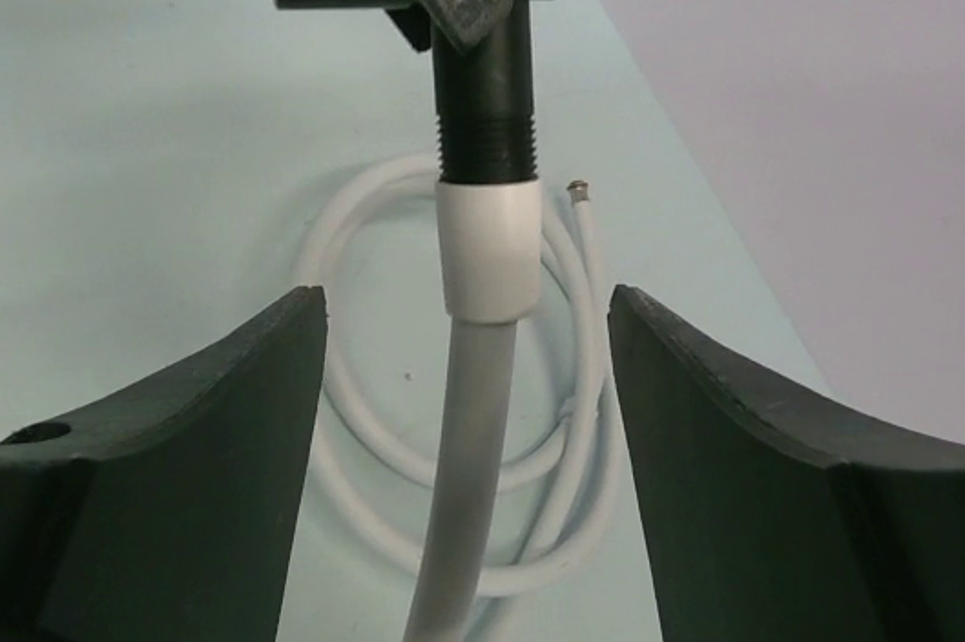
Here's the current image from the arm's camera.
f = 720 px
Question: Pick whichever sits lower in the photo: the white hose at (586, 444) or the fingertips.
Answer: the white hose at (586, 444)

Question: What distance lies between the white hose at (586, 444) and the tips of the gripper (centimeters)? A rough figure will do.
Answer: 33 cm

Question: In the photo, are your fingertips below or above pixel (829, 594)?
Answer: above

